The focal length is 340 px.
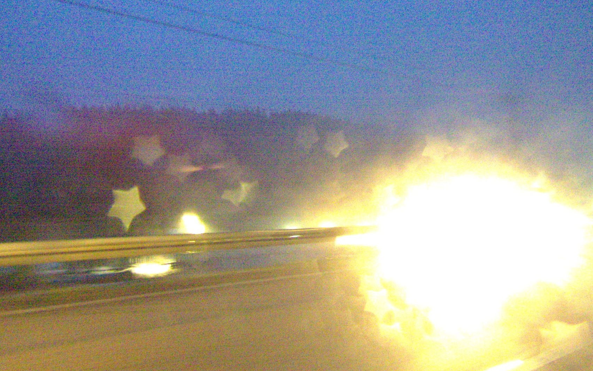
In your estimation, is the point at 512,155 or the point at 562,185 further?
the point at 512,155

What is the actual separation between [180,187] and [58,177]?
25.0 ft

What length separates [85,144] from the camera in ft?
75.8

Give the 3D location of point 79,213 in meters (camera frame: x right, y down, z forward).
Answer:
(-14.10, 1.76, 22.17)

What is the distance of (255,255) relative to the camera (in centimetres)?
2682

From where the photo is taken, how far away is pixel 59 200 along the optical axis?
65.3 feet

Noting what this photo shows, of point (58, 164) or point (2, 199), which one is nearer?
point (2, 199)

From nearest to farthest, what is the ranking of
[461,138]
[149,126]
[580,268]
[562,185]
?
[562,185]
[580,268]
[461,138]
[149,126]

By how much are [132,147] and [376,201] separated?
49.0 feet

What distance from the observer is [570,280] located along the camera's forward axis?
590cm

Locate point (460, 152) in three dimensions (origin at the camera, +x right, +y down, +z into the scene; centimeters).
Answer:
(440, -84, 930)

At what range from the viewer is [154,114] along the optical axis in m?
22.4

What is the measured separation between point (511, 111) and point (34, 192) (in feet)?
87.9

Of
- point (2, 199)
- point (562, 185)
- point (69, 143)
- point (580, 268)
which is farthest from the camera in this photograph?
point (69, 143)

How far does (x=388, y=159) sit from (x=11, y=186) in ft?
63.0

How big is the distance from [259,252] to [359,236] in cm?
2008

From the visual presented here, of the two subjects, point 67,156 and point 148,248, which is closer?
point 148,248

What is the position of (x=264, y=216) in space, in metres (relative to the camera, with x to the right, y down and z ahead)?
(-0.62, 0.58, 6.61)

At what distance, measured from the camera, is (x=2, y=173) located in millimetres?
16348

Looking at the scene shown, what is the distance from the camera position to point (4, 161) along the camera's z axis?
1737 centimetres

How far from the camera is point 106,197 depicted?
76.4 feet

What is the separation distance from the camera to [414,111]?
31.7 ft

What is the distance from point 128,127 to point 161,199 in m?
5.33
